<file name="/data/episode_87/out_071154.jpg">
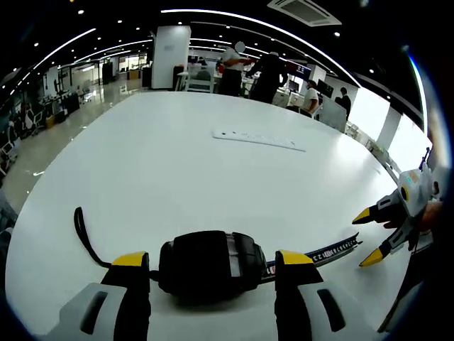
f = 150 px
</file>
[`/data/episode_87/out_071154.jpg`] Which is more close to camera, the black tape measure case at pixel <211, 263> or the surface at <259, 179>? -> The black tape measure case at pixel <211, 263>
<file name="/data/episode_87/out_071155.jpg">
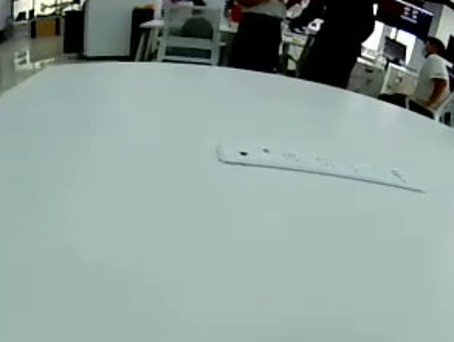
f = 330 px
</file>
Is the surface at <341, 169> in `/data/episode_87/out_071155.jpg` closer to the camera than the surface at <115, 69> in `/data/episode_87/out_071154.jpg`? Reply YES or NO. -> YES
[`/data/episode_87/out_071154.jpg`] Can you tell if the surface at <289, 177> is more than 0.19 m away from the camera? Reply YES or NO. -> YES
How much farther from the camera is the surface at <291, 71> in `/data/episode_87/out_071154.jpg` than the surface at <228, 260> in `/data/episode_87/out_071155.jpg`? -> 2.429 m
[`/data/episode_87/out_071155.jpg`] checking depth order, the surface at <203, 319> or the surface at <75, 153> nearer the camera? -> The surface at <203, 319>
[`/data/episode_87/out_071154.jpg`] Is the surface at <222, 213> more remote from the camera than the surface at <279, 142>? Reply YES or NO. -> NO
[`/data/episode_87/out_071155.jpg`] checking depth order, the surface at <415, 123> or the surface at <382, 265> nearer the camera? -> The surface at <382, 265>
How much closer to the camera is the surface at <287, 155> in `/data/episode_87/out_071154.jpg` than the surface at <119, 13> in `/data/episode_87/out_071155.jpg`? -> 4.168 m
